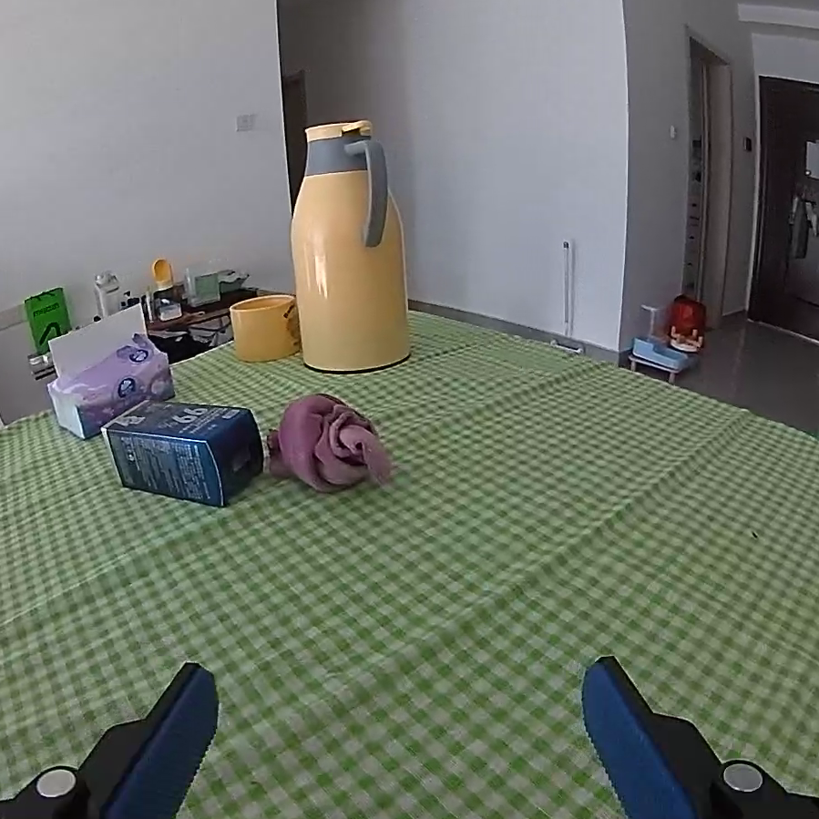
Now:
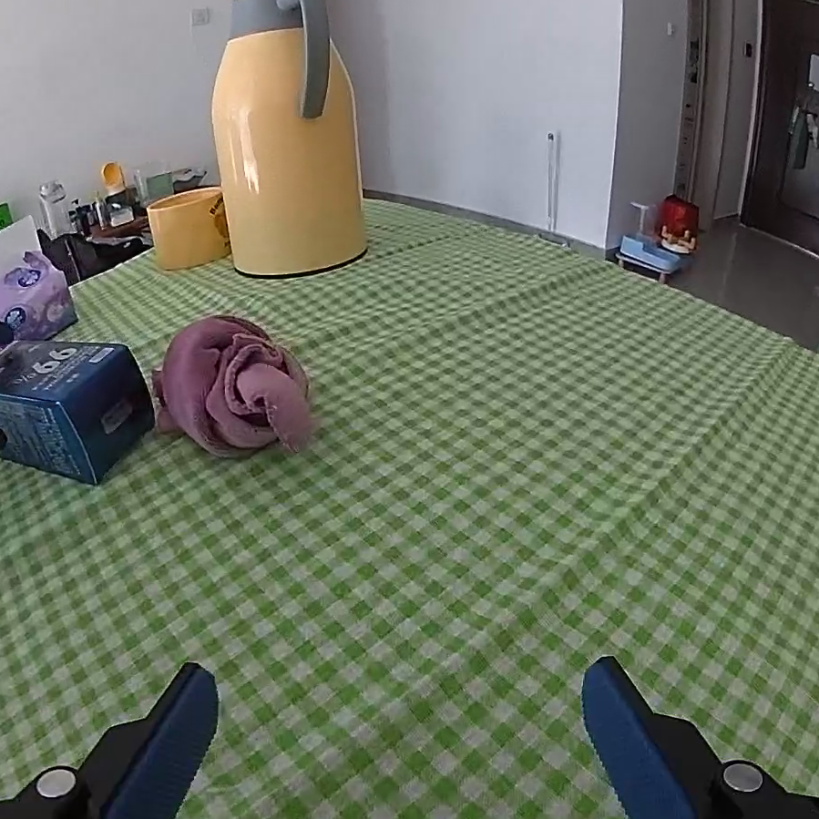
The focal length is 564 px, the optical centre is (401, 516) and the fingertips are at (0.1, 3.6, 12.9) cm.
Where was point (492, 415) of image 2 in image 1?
[511, 470]
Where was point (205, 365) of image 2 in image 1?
[313, 425]
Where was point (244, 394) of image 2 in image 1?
[345, 442]
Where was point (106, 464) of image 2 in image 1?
[228, 494]
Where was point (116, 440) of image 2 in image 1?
[236, 478]
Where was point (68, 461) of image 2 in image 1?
[202, 488]
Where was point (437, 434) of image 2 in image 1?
[474, 481]
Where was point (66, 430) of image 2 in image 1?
[206, 463]
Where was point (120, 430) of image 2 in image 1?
[241, 471]
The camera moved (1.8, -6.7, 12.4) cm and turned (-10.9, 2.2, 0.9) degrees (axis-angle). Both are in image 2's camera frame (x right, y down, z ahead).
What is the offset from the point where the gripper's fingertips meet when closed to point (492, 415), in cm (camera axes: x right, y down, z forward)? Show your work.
Same point in image 1: (511, 470)
Lens distortion: small
Corrected for the turn = (511, 470) rotated by (10.9, -2.2, -0.9) degrees = (490, 358)
Shift in y = 358 − 415 = -57 px
Pixels from centre = 358 − 516 = -158 px
Depth = (focal length × move down − pixels from centre × move ahead) / shift = (564 × (-6.7) − (-158) × 12.4) / (-57) = (-3778.8 − (-1959.2)) / (-57) = -1819.6 / (-57) = 31.9 cm
Right of the camera = (x − centre x) × depth / focal length = (492 − 401) × 31.9 / 564 = 5.1 cm
Down from the camera = (y − centre y) × depth / focal length = (415 − 516) × 31.9 / 564 = -5.7 cm
From the fingertips = (right, down, depth) − fingertips = (5.1, -5.7, 31.9) − (0.1, 3.6, 12.9) = (5.0, -9.3, 19.0) cm
Between the fingers? no
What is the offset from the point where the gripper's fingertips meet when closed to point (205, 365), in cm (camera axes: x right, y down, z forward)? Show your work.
Same point in image 1: (313, 425)
Lens distortion: too large to triangulate
Depth by eye ≈ 26.9 cm
Right of the camera ≈ -10.0 cm
Down from the camera ≈ -7.7 cm
From the fingertips = (right, down, depth) − fingertips = (-10.0, -7.7, 26.9) − (0.1, 3.6, 12.9) = (-10.1, -11.3, 14.0) cm
Between the fingers? no
